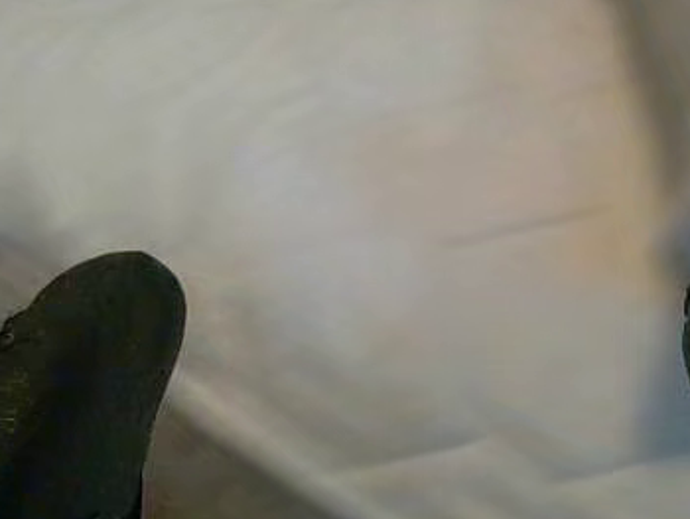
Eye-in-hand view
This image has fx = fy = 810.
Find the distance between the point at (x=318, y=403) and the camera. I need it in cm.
about 34.7cm

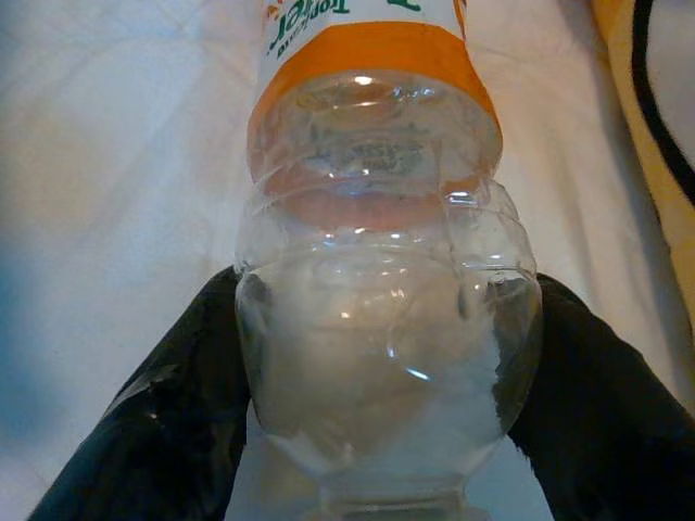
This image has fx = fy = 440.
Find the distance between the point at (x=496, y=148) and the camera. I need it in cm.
about 9.1cm

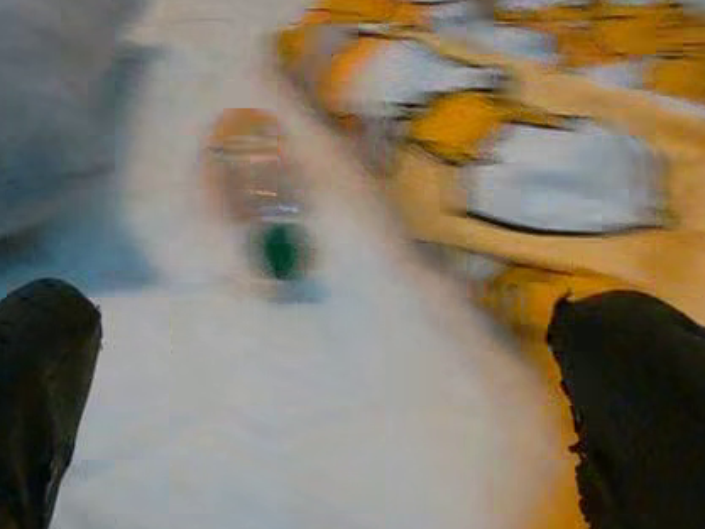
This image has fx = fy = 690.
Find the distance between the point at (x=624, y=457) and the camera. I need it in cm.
about 8.7cm

